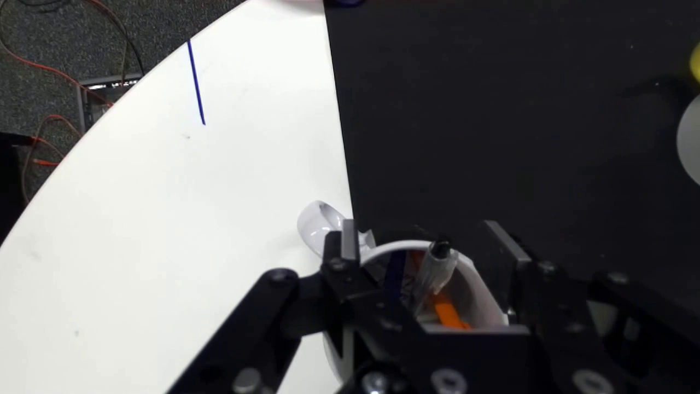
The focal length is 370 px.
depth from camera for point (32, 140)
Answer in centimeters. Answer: 104.2 cm.
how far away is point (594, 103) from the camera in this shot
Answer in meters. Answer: Close to 0.266 m.
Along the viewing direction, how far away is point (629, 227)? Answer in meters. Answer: 0.266 m from the camera.
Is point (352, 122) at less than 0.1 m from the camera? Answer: No.
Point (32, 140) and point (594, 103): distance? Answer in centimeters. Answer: About 130.4 cm, straight-line.
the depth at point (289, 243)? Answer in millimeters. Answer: Around 283 mm.
